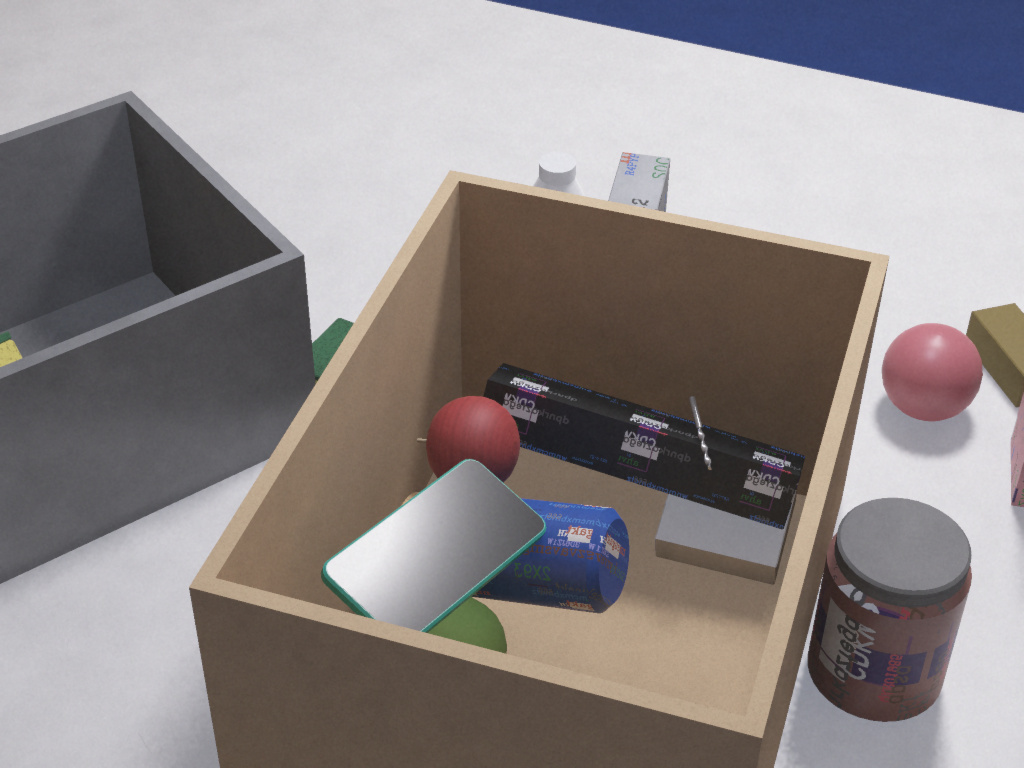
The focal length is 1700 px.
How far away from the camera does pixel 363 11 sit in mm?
1766

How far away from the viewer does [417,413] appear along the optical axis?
117.7cm

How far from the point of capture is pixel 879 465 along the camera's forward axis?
1.266m

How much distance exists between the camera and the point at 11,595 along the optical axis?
116.2 cm

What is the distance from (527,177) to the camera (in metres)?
1.542

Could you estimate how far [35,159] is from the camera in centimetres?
129.7

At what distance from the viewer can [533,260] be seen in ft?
3.861

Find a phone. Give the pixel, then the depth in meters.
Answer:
(434,549), 0.993 meters

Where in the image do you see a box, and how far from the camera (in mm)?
(648, 446), 1138 mm

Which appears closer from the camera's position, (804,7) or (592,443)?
(592,443)

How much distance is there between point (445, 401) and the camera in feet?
4.071

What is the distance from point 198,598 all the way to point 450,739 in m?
0.150

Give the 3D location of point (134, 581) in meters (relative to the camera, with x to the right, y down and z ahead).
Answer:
(-0.260, 0.136, 1.172)

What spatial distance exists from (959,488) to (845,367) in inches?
11.15

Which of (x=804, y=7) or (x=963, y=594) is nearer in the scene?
(x=963, y=594)

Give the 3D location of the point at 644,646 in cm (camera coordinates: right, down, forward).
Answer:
(8.8, 17.4, 113.0)

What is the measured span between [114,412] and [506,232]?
292 millimetres

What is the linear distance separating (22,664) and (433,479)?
0.315 metres

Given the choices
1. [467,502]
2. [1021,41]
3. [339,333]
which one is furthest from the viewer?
[1021,41]
